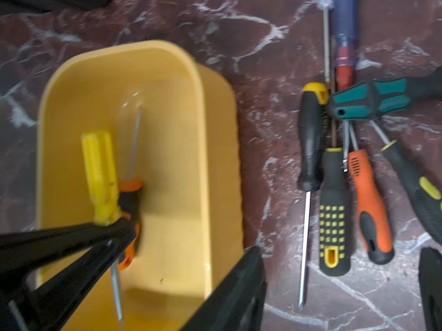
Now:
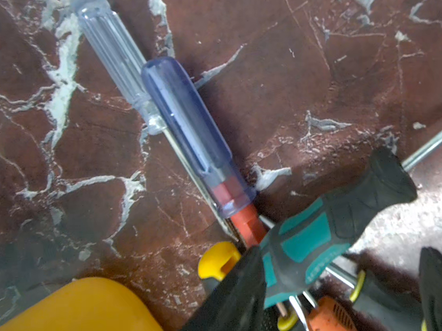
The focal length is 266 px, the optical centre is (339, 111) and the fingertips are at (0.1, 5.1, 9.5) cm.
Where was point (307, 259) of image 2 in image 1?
[386, 95]
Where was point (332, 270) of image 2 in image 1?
[379, 128]
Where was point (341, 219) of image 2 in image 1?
[412, 85]
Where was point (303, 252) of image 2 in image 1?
[386, 90]
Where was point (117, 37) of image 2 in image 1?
out of view
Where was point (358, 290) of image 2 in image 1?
[389, 144]
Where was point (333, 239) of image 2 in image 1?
[404, 92]
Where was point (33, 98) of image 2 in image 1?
out of view
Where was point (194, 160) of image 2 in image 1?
[335, 29]
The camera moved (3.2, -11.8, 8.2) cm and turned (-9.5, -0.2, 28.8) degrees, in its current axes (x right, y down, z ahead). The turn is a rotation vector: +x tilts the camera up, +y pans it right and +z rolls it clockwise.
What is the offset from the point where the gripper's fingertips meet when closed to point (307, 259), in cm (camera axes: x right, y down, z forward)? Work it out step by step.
Match in image 1: (386, 95)
Lens distortion: small
Corrected for the turn = (386, 95) rotated by (9.5, 0.2, -28.8) degrees = (363, 30)
Disparity in y = 30 - 259 = -229 px
Pixels from centre = 30 - 111 = -81 px
Depth = (focal length × move down - pixels from centre × move ahead) / disparity = (266 × (-11.8) - (-81) × 8.2) / (-229) = (-3138.8 - (-664.2)) / (-229) = -2474.6 / (-229) = 10.8 cm
Right of the camera ≈ -1.3 cm
Down from the camera ≈ 5.6 cm
From the fingertips = (right, down, depth) - fingertips = (-1.3, 5.6, 10.8) - (0.1, 5.1, 9.5) = (-1.4, 0.5, 1.3) cm
Would closing now pinch that exact spot? maybe
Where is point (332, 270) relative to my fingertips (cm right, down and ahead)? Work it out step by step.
Match in image 1: (379, 128)
Lens distortion: small
Corrected for the turn = (379, 128) rotated by (9.5, 0.2, -28.8) degrees = (373, 64)
Disparity in y = 64 - 270 = -206 px
Pixels from centre = 64 - 111 = -47 px
Depth = (focal length × move down - pixels from centre × move ahead) / disparity = (266 × (-11.8) - (-47) × 8.2) / (-206) = (-3138.8 - (-385.4)) / (-206) = -2753.4 / (-206) = 13.4 cm
Right of the camera ≈ -0.4 cm
Down from the camera ≈ 7.5 cm
From the fingertips = (right, down, depth) - fingertips = (-0.4, 7.5, 13.4) - (0.1, 5.1, 9.5) = (-0.5, 2.4, 3.9) cm
Would closing now pinch that exact spot? no
